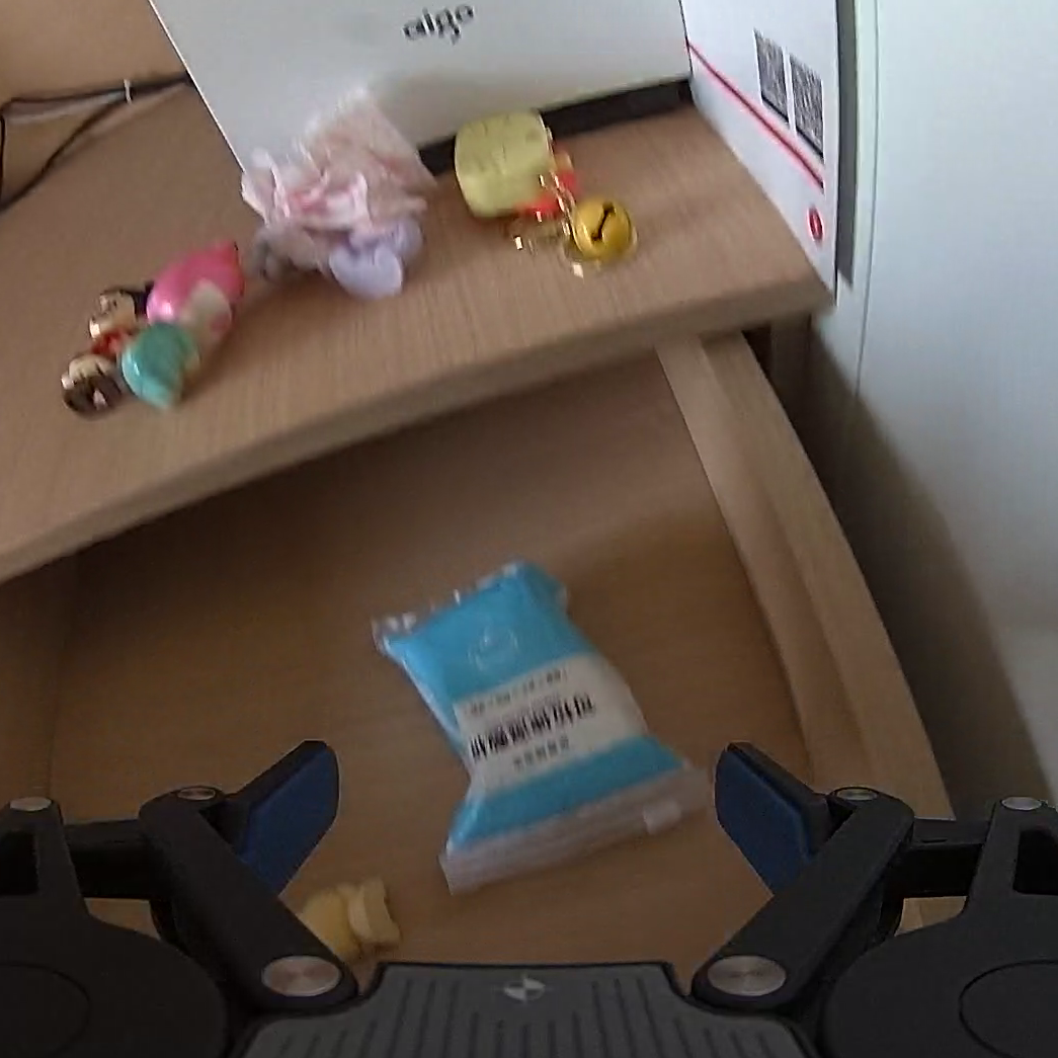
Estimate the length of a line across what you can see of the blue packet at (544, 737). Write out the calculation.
True span ≈ 11.6 cm
Edges: (492, 575), (582, 854)
Span in the image = √((582 − 492)² + (854 − 575)²) = 293 px
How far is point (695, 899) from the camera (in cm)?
25.4
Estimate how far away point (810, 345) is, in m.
0.276
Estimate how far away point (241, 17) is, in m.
0.233
